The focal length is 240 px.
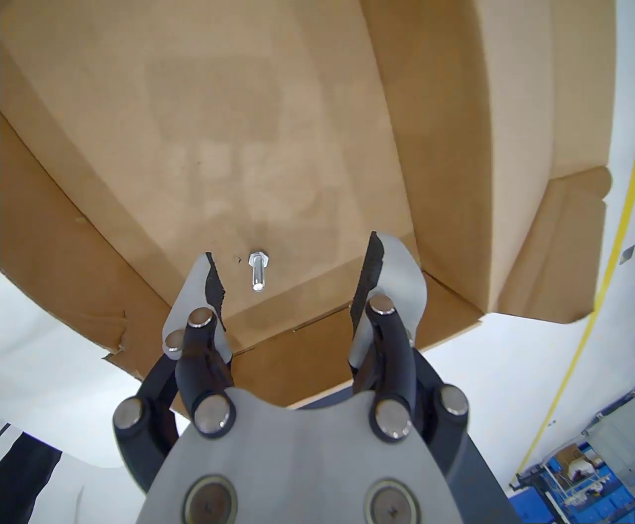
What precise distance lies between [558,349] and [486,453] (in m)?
2.028

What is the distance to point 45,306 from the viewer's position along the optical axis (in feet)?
0.341

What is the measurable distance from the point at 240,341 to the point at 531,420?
386.0 cm

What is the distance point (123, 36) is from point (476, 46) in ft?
0.537

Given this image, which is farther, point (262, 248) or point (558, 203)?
point (558, 203)

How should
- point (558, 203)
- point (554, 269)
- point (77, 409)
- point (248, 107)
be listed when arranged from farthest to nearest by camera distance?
1. point (77, 409)
2. point (558, 203)
3. point (554, 269)
4. point (248, 107)

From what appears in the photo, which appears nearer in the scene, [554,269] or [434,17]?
[434,17]

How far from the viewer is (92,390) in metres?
0.226

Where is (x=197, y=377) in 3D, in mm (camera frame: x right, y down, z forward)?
(-31, 35, 67)

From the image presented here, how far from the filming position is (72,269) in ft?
0.408

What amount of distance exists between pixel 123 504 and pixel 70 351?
2.822 meters

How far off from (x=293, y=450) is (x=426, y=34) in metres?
0.159

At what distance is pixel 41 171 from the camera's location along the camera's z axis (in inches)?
5.06

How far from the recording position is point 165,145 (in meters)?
0.138

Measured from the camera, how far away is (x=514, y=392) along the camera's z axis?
202.3cm

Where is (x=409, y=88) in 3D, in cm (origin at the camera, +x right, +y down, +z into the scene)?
(5.5, -8.8, 12.4)

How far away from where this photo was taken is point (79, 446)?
270 mm

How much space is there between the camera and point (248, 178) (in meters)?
0.153

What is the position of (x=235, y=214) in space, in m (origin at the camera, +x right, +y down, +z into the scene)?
(-0.049, -0.026, 0.162)

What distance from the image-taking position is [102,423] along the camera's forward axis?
9.94 inches

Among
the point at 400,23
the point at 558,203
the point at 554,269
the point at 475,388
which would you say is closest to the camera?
the point at 400,23

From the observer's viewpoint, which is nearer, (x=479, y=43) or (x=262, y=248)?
(x=479, y=43)

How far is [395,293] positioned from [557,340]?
2595mm
